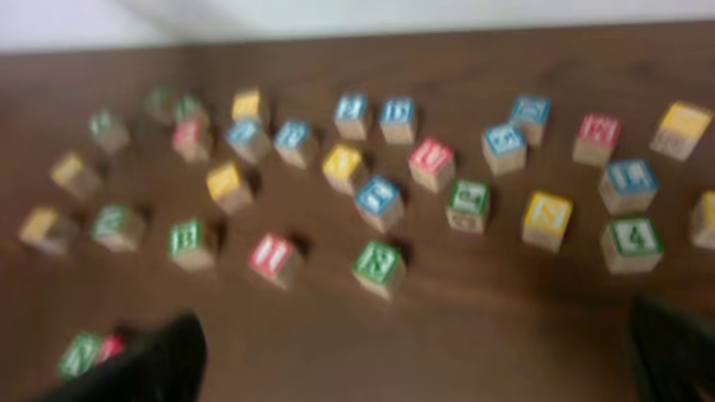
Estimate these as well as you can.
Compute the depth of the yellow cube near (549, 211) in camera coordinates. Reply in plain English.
The z-distance from the camera to the yellow cube near (549, 211) is 323 millimeters.
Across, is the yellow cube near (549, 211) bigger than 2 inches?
no
